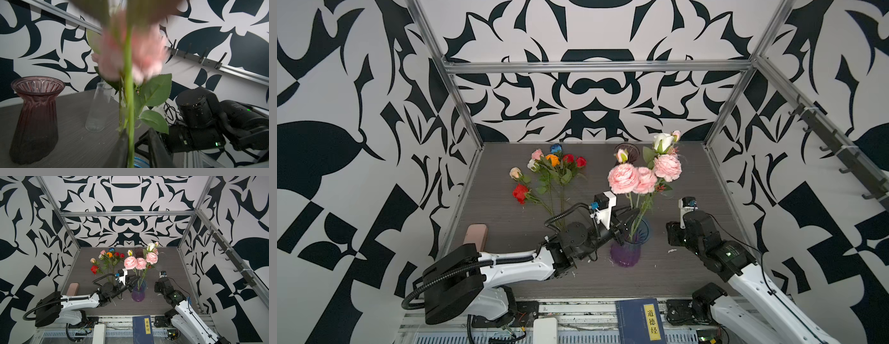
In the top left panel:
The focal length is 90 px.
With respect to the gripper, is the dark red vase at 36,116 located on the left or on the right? Going by the photo, left.
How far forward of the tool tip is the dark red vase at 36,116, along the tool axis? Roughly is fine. Approx. 5 inches.
